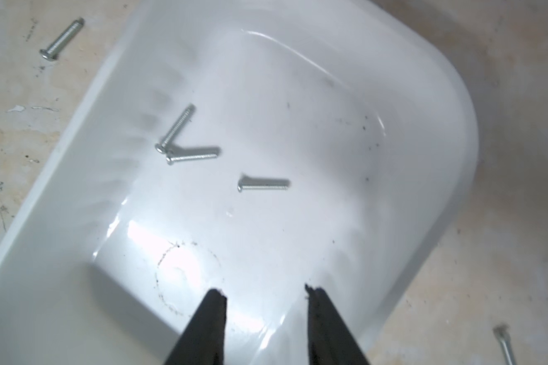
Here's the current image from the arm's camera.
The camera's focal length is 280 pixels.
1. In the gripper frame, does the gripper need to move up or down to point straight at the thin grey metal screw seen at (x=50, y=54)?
Up.
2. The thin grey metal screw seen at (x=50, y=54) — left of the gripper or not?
Yep.
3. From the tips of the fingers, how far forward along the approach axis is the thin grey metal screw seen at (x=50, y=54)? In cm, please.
Approximately 14.2 cm.
